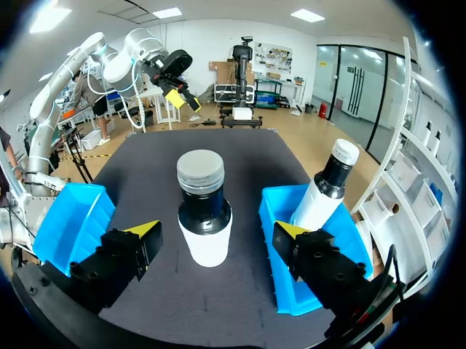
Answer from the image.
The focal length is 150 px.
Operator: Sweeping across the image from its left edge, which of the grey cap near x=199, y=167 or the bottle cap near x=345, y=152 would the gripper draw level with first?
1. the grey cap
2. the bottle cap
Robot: 1. the grey cap
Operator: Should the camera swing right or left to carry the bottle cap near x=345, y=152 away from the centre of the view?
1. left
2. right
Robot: 1. left
